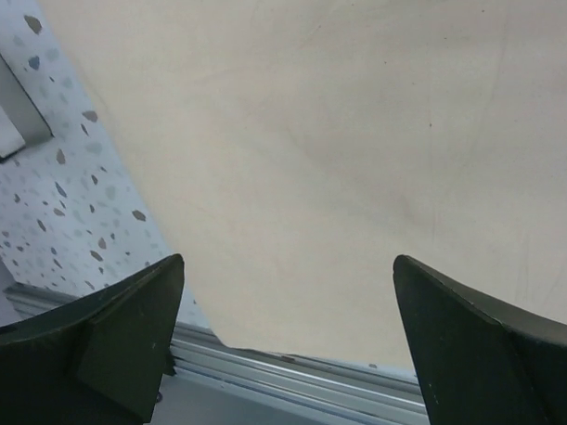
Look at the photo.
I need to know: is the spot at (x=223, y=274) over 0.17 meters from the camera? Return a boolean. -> true
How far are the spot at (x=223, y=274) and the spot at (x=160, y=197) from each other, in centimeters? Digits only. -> 10.5
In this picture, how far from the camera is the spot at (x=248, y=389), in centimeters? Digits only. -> 50.6
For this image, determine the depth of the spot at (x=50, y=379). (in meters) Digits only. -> 0.067
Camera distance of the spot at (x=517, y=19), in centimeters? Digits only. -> 19.0
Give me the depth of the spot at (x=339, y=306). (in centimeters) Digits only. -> 35.0
